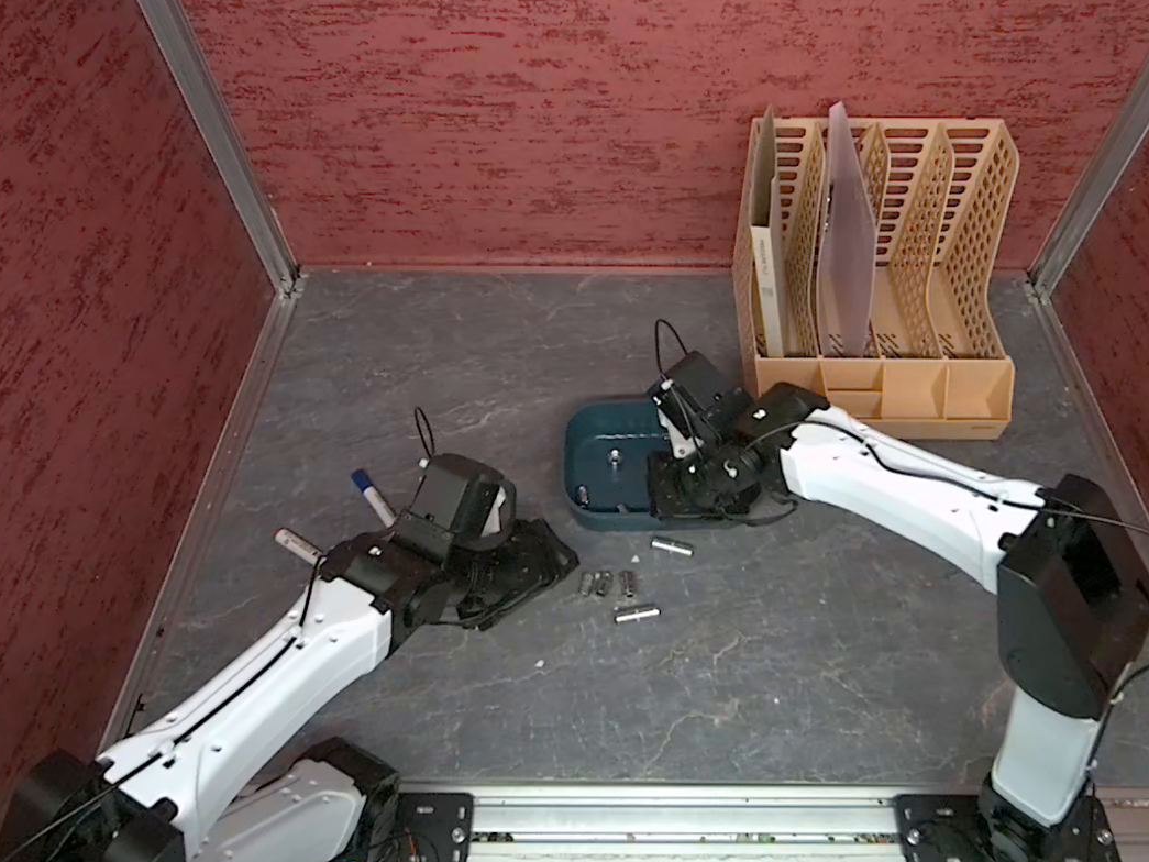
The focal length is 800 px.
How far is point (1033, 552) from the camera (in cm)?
47.3
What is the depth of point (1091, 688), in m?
0.473
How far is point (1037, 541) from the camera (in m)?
0.479
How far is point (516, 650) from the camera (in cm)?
87.0
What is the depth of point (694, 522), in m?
0.771
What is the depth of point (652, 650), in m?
0.871
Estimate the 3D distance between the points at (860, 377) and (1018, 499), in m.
0.528
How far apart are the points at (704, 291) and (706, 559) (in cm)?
43.4
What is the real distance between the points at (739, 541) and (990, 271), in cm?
49.8
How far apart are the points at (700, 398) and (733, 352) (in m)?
0.460
